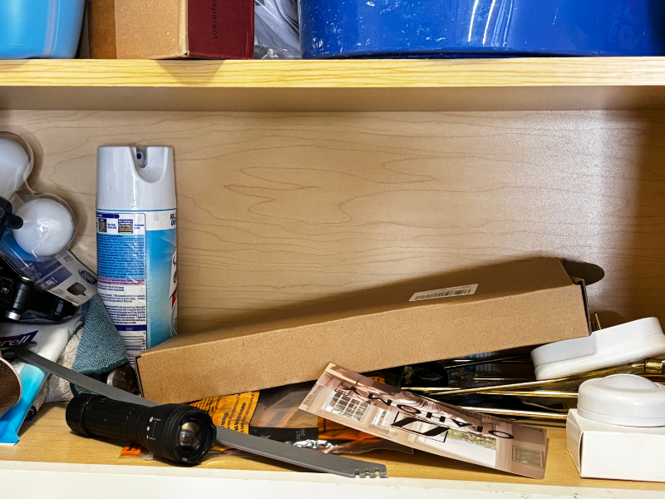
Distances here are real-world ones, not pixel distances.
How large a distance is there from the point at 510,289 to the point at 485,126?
0.28m

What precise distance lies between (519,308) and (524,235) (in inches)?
10.1

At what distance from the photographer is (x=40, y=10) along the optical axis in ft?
1.86

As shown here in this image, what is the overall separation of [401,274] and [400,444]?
0.34 metres

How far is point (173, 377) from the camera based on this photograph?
689 mm

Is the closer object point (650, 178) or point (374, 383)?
point (374, 383)

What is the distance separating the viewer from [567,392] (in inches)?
26.9

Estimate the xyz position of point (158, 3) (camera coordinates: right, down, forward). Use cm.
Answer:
(-15, -21, 54)

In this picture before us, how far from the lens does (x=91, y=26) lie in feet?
2.07

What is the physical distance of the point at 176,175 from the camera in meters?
0.88

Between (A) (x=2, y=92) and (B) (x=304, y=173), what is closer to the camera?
(A) (x=2, y=92)

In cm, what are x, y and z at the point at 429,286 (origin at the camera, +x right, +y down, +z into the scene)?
(13, 5, 85)

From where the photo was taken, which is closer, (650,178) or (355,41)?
(355,41)

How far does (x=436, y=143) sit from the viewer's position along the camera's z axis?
0.85 meters

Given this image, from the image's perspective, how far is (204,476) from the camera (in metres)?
0.52

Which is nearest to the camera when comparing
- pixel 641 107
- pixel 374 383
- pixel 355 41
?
pixel 355 41

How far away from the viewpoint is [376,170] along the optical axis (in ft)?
2.83

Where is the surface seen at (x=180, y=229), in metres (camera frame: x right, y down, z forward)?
(-0.21, -0.03, 0.89)

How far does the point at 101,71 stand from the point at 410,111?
0.41 m

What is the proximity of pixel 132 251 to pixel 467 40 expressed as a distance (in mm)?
470

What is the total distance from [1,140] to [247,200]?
0.32m

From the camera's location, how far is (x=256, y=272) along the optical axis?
0.90 meters

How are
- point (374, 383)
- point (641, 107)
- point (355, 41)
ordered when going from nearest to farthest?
point (355, 41)
point (374, 383)
point (641, 107)
